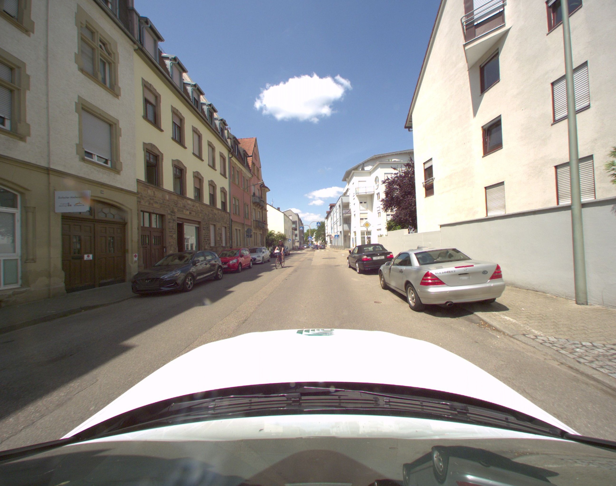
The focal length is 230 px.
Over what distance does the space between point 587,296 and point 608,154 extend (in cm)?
263

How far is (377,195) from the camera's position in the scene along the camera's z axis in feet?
124

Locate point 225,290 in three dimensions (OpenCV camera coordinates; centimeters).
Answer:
(-306, 169, 811)

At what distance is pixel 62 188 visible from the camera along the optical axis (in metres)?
7.87

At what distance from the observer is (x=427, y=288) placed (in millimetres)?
4507

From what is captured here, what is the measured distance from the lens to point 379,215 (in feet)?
122

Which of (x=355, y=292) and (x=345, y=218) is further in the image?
(x=345, y=218)

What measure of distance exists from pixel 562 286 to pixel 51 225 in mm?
14277

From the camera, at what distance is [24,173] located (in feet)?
22.7

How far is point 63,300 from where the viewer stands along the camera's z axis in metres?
7.17

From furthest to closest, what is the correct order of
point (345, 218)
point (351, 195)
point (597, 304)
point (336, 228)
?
1. point (336, 228)
2. point (345, 218)
3. point (351, 195)
4. point (597, 304)

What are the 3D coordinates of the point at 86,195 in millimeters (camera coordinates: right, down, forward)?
(-7461, -1498, 7607)

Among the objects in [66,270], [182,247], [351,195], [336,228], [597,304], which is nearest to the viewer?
[597,304]

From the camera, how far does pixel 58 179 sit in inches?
306

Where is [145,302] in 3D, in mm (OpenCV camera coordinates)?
(-5023, 1800, 6944)

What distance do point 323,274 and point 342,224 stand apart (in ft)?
116

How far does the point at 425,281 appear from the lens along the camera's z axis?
4.58 metres

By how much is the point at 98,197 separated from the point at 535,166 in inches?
646

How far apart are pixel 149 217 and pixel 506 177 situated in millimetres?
17672

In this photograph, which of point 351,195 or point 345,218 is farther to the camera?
point 345,218

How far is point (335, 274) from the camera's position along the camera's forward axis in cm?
1094

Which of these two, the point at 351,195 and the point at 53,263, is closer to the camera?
the point at 53,263

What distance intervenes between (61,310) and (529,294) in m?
11.4
